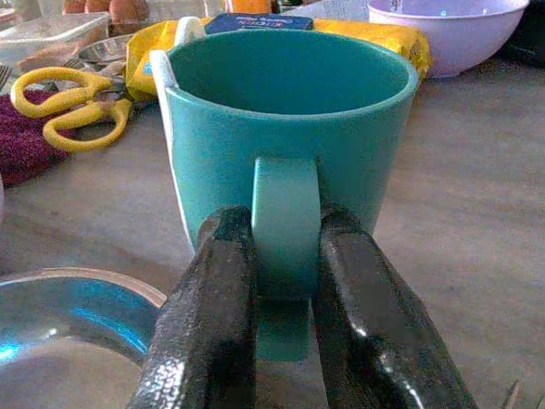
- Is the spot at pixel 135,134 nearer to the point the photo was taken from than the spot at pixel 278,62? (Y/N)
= N
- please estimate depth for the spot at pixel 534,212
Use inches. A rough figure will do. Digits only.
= 8
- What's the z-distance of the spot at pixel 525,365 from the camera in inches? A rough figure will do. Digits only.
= 5
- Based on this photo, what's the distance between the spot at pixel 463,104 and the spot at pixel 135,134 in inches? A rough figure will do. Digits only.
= 11
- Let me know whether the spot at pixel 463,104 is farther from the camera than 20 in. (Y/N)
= N
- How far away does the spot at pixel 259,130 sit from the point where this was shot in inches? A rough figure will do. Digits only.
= 3
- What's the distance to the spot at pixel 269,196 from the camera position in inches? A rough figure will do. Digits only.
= 3
